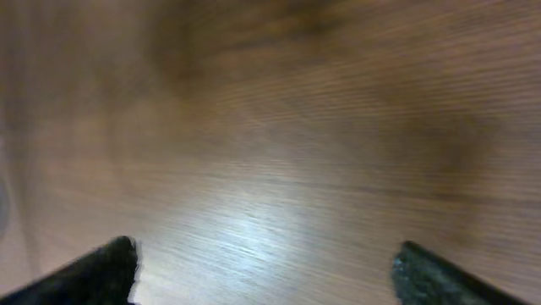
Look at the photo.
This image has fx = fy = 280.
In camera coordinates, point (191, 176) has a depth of 198 millimeters.
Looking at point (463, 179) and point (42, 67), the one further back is point (42, 67).
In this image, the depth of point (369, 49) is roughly 110 millimeters.
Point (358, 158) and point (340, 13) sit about 62 millimeters from each other.
